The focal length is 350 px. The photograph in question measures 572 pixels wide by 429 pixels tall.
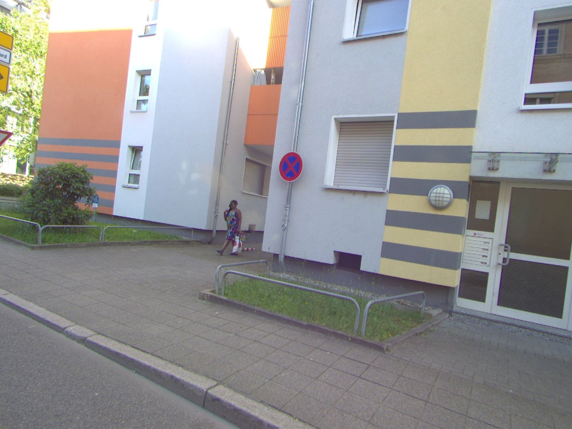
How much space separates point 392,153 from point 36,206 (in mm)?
8904

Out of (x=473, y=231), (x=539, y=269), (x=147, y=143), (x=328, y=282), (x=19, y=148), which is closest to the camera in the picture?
(x=539, y=269)

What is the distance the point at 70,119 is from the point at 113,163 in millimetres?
3365

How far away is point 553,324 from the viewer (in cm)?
527

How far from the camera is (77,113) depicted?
15.2 meters

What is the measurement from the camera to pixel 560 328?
522 centimetres

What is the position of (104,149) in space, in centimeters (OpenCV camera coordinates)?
(-722, -248, 1432)

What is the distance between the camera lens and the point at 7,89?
10.3 metres

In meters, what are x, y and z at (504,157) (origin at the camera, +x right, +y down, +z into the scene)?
(3.40, -0.86, 5.44)

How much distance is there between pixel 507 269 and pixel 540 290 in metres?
0.54

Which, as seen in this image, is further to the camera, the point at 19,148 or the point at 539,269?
the point at 19,148

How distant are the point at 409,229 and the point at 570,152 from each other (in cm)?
247

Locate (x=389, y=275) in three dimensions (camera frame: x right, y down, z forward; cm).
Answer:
(183, 104, 617)

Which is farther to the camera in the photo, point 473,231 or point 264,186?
point 264,186

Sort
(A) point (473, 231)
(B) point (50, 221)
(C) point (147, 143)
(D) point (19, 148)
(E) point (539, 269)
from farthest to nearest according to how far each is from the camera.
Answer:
(D) point (19, 148)
(C) point (147, 143)
(B) point (50, 221)
(A) point (473, 231)
(E) point (539, 269)

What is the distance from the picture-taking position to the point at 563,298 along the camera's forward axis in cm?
525

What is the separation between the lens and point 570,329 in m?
5.16

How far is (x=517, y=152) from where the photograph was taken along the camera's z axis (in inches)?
211

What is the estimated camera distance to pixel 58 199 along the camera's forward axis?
9399 mm

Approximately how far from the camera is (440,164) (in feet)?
19.2

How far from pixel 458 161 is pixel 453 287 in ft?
6.51

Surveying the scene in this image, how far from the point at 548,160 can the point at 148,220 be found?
12048 mm

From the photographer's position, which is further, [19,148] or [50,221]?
[19,148]
